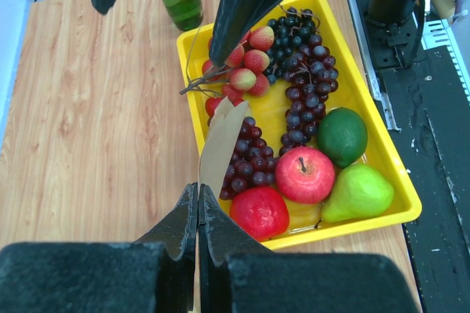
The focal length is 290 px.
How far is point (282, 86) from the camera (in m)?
0.476
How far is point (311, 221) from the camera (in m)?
0.398
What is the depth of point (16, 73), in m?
0.649
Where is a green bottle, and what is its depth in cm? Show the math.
Location: (184, 10)
Edges: (169, 14), (202, 14)
Span in pixels = 202 - 169 = 33 px
Physical span ~ 6.3 cm
Distance from the camera = focal length * physical span / span in pixels = 290 * 6.3 / 33 = 55.4 cm
